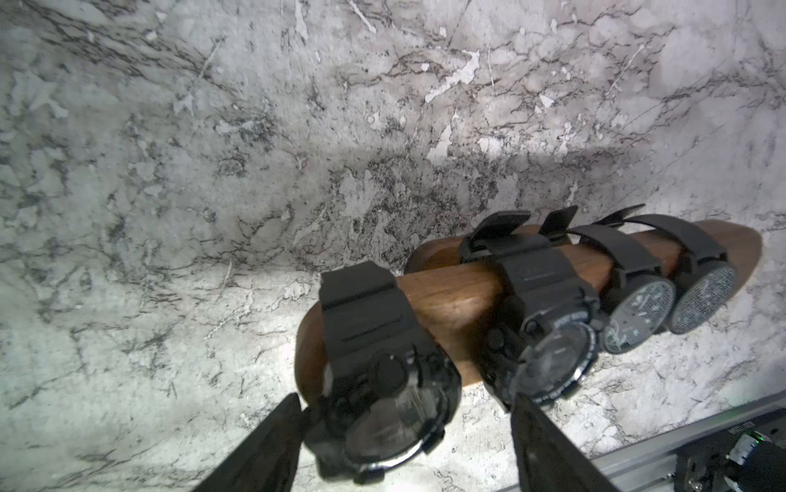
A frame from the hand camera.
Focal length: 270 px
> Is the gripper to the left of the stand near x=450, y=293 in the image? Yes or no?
Yes
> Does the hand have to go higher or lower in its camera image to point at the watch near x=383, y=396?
Up
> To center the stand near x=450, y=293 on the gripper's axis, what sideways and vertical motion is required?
Right: 0.8 in; up: 1.0 in
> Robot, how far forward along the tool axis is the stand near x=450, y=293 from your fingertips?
1.0 in
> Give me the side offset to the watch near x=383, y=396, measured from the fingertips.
Left: 0.2 in
